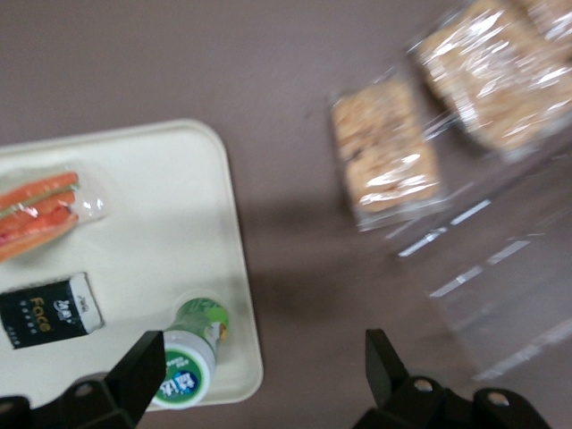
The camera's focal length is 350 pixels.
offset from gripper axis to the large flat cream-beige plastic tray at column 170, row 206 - left 10.0 centimeters, up 4.1 centimeters
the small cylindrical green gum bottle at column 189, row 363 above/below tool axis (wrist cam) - down 6.1 centimeters
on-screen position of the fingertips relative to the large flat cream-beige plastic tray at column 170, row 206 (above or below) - below
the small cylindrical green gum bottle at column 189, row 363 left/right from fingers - left 6.1 centimeters
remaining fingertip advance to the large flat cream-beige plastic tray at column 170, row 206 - 16.3 centimeters
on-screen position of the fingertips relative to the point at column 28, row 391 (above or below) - above
